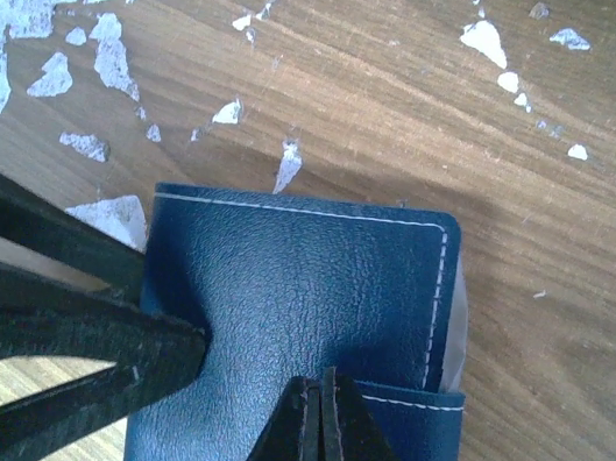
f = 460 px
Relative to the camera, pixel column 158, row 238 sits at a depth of 0.114 meters.
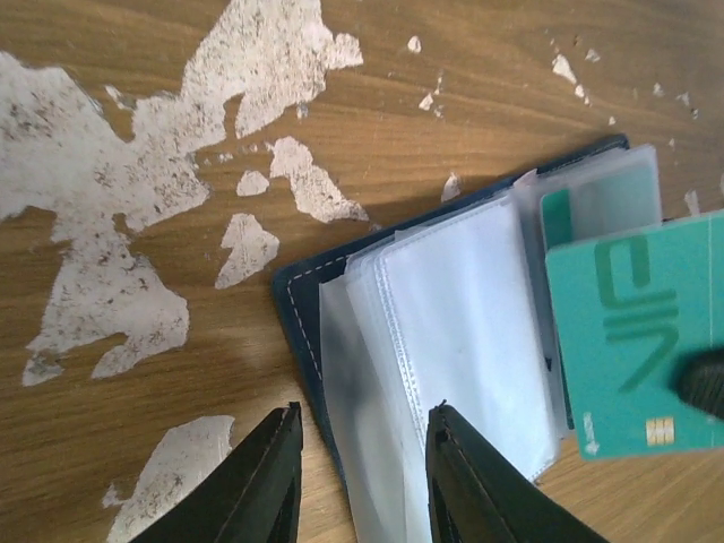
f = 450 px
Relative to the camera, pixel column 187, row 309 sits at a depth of 0.099 meters.
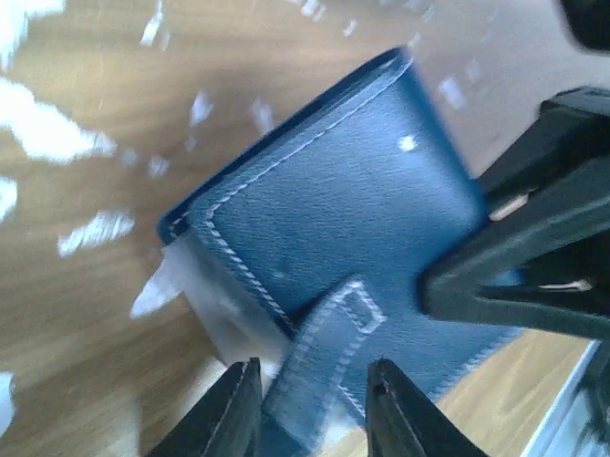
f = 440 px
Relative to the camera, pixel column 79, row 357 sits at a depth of 0.107 meters.
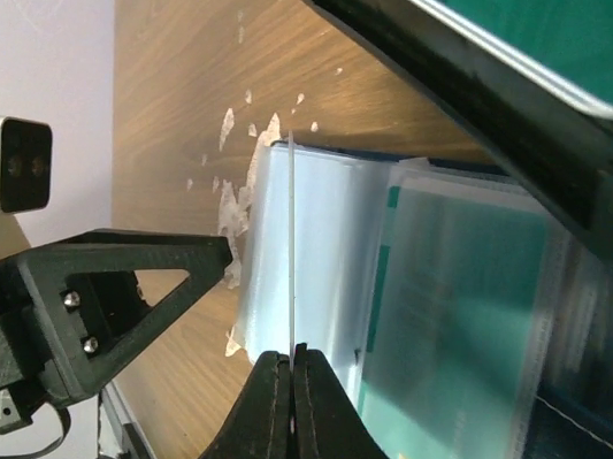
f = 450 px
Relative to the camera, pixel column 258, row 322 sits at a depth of 0.192 meters.
